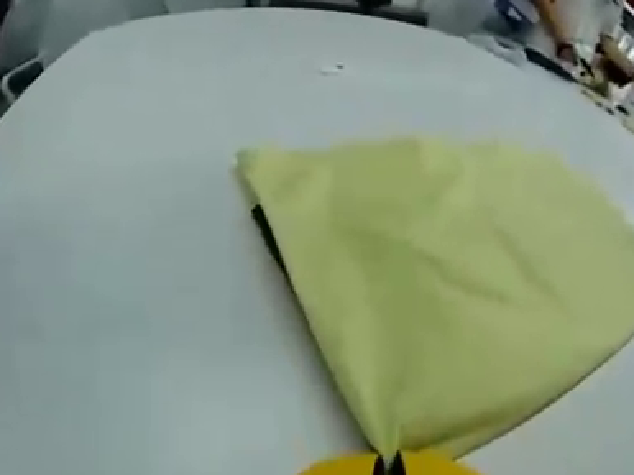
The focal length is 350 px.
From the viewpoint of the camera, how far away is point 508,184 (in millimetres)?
267

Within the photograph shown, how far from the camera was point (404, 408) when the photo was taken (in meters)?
0.12

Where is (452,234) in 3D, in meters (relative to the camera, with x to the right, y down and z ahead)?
(0.081, -0.003, 0.200)

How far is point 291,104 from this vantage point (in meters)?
0.32

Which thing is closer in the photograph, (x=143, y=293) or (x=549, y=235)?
(x=143, y=293)

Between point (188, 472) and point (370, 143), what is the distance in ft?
0.82

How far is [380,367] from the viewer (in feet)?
0.45

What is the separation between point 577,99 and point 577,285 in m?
1.04

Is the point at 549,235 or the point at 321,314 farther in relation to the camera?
the point at 549,235

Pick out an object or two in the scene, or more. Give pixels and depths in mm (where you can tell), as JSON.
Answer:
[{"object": "yellow cloth", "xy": [457, 291], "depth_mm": 169}, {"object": "white table", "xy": [71, 332]}]

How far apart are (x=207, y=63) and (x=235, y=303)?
0.37 meters

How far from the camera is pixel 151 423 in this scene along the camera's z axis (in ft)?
0.38

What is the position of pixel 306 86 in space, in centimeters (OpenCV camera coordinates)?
(-1.8, -16.7, 36.1)

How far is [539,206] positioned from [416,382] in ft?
0.70

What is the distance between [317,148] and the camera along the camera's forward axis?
26.5 centimetres

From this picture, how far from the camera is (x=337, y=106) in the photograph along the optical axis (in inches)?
13.07

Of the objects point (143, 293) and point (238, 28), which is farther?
point (238, 28)

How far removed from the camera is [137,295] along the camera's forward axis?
157mm
